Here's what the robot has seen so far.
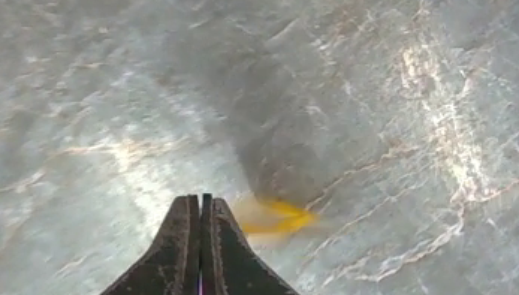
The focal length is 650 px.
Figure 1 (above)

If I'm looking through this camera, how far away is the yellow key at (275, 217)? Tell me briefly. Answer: 20.7 cm, roughly.
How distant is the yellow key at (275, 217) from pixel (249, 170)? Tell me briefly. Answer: Straight line: 1.8 cm.
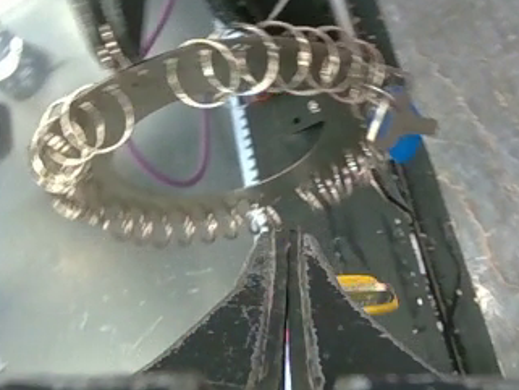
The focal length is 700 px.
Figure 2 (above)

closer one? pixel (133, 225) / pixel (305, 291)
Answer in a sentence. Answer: Pixel (305, 291) is nearer the lens.
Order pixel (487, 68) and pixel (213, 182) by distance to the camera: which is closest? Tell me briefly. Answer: Closer: pixel (487, 68)
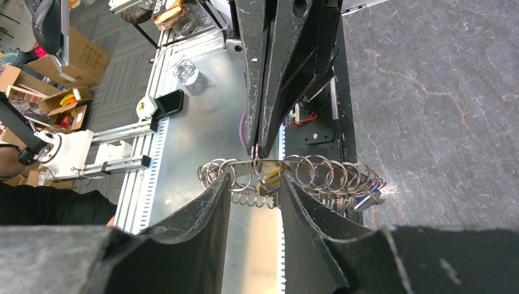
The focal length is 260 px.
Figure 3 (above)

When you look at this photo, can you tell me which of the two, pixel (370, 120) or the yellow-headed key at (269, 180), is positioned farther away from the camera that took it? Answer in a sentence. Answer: I think pixel (370, 120).
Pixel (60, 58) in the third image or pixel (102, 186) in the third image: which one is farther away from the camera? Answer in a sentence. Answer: Pixel (102, 186) in the third image is the more distant one.
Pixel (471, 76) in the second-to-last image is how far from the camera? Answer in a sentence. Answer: The depth is 52.7 cm.
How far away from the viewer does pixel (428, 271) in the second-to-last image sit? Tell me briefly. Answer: Around 50.0 cm.
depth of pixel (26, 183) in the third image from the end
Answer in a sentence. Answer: That's 21.1 cm.
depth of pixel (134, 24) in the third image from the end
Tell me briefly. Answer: Depth: 19.9 cm.
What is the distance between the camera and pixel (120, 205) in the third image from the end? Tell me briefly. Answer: 21.0 cm.
